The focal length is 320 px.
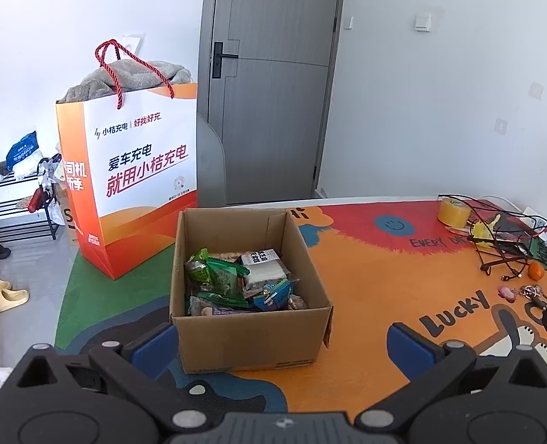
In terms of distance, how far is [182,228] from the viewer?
412mm

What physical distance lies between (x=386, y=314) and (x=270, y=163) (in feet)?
6.077

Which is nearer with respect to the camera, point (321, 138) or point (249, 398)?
point (249, 398)

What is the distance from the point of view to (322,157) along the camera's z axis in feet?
7.462

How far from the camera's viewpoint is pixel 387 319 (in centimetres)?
41.7

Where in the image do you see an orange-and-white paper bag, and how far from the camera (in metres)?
(132,167), 0.410 metres

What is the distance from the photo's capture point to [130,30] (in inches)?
58.15

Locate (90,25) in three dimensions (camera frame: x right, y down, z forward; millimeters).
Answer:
(-1053, -1162, 1366)

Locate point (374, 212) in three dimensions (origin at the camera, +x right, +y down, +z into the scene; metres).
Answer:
(0.232, -0.025, 0.714)

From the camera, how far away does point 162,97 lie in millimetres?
414

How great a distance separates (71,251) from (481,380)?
6.791ft

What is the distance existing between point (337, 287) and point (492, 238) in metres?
0.453

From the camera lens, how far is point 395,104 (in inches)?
56.29

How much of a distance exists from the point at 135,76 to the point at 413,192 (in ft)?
4.276

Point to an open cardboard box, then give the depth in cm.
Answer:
[244, 339], 28.9 cm

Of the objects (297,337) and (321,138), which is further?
(321,138)

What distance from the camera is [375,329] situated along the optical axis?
400mm

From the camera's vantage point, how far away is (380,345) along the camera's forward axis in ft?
1.234

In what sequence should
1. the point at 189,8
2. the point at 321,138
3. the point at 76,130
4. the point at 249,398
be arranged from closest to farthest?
the point at 249,398 < the point at 76,130 < the point at 189,8 < the point at 321,138
